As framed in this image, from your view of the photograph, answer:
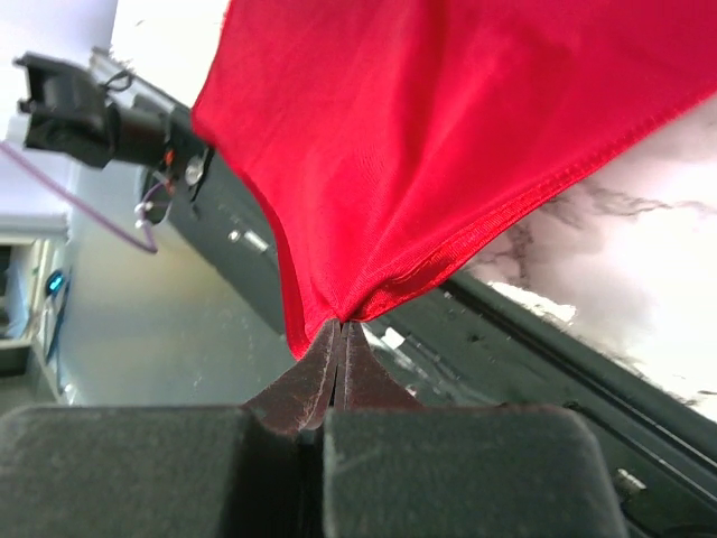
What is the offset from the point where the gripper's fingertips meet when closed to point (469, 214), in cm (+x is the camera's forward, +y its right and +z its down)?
(8.8, 6.4, -5.0)

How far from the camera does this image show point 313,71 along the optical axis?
364 millimetres

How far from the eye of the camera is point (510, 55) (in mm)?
246

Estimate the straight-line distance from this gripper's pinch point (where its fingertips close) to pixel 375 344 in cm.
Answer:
18.7

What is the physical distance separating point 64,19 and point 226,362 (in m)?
0.575

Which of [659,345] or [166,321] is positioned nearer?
[659,345]

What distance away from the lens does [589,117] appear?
22.2 cm

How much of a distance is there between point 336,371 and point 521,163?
184 mm

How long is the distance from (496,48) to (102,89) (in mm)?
412

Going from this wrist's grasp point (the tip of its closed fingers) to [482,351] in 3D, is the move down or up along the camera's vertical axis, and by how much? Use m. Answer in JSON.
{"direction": "down", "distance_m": 0.031}

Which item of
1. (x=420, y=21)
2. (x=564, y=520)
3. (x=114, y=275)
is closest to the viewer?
(x=564, y=520)

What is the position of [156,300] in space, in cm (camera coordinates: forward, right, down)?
(54.6, -25.6, 3.7)

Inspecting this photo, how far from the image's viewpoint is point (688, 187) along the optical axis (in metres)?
0.210

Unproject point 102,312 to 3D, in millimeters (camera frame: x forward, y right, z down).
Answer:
(658, -391, 62)

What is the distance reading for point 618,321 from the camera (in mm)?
230

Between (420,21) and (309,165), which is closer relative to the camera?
(420,21)

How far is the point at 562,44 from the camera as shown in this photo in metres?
0.230

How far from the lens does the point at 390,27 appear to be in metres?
0.306

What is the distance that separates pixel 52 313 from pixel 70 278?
4.23 inches

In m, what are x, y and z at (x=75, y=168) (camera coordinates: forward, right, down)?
(0.719, -0.473, -0.170)

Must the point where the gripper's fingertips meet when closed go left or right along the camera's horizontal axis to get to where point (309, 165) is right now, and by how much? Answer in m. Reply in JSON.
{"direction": "left", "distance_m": 0.035}

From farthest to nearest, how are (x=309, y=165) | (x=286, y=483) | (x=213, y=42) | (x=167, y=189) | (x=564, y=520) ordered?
(x=167, y=189) → (x=213, y=42) → (x=309, y=165) → (x=286, y=483) → (x=564, y=520)

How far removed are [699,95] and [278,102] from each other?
1.010 ft

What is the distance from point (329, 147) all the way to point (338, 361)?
0.260 meters

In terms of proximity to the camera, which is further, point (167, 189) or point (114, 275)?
point (114, 275)

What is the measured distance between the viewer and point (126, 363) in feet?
1.983

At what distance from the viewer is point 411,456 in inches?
1.24
